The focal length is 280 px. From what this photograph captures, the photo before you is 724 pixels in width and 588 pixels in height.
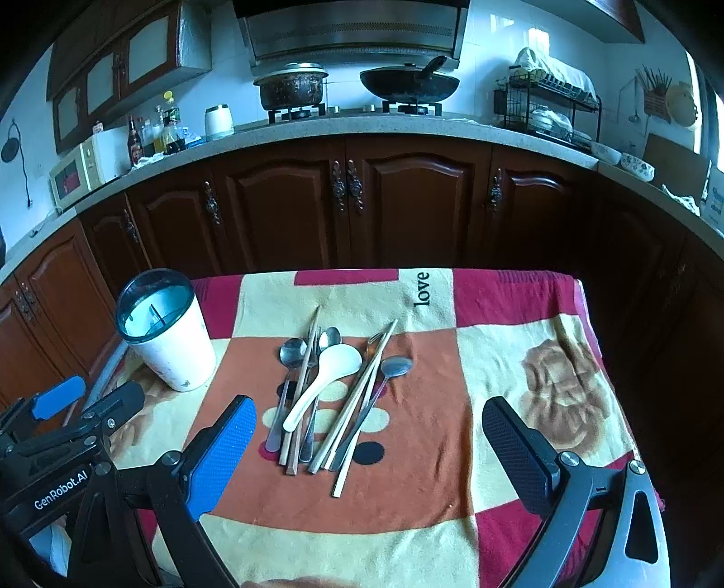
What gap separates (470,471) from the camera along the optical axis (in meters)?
0.245

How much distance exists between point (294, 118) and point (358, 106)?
0.372 meters

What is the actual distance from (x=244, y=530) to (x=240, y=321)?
309 millimetres

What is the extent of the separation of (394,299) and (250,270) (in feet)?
2.169

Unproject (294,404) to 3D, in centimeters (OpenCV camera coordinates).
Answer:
(-8.1, 9.6, 30.8)

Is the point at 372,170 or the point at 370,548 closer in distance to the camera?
the point at 370,548

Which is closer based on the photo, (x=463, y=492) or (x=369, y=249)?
(x=463, y=492)

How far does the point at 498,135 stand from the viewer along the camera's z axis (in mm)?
555

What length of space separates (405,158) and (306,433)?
0.683 m

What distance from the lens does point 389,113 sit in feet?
2.347

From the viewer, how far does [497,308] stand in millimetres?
402

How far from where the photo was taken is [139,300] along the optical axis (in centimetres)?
30.1

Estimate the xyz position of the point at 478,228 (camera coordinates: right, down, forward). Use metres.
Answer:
(0.347, -0.284, 0.769)

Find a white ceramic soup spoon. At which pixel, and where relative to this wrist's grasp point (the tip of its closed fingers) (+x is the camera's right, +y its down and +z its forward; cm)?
(328, 376), offset (-4.6, 3.1, 20.9)

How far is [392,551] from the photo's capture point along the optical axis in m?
0.191

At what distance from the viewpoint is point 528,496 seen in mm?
65

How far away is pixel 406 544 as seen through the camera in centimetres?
19.5

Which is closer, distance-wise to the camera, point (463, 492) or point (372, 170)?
point (463, 492)
